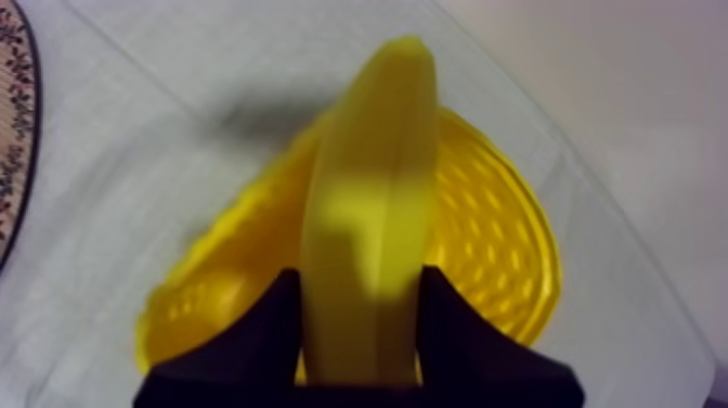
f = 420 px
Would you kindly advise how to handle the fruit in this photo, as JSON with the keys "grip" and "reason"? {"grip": "gentle", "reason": "soft fruit bruises easily if squeezed"}
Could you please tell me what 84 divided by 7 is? 12
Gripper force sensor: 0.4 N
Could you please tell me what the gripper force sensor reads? 0.4 N
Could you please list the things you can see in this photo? Banana, yellow basket, white cloth, patterned mat, dark gripper
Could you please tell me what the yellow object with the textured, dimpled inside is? A yellow basket
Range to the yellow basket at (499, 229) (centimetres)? 23.1 centimetres
